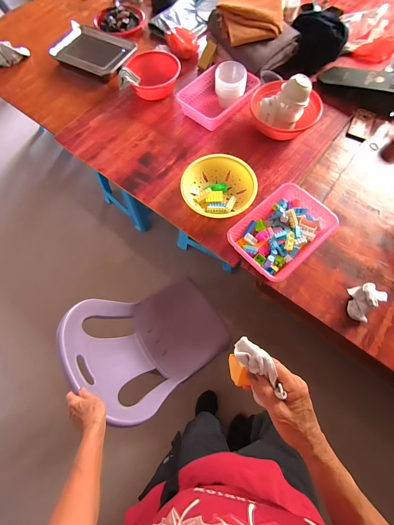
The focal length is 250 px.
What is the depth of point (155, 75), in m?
1.02
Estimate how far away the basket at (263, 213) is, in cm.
78.2
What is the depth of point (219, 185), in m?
0.82
